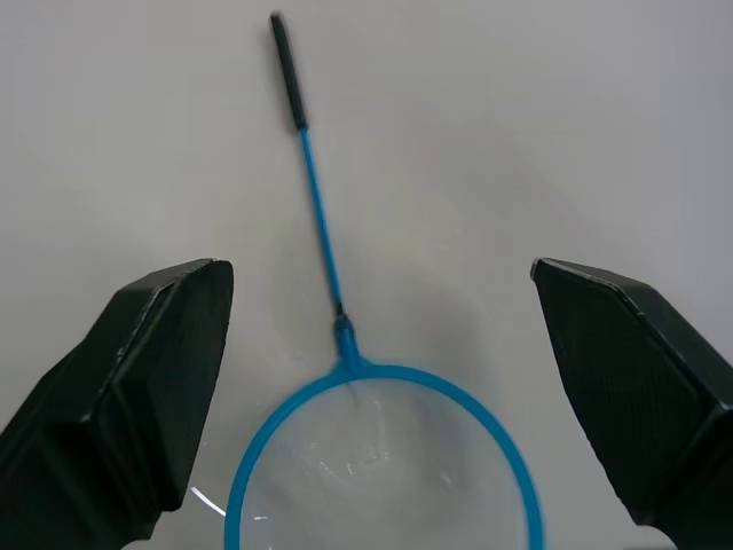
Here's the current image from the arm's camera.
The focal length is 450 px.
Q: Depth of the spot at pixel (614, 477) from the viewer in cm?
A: 7.2 centimeters.
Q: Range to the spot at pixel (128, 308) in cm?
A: 6.6 centimeters.
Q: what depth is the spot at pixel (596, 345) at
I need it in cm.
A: 7.6 centimeters.
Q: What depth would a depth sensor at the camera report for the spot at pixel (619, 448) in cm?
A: 7.1 centimeters.
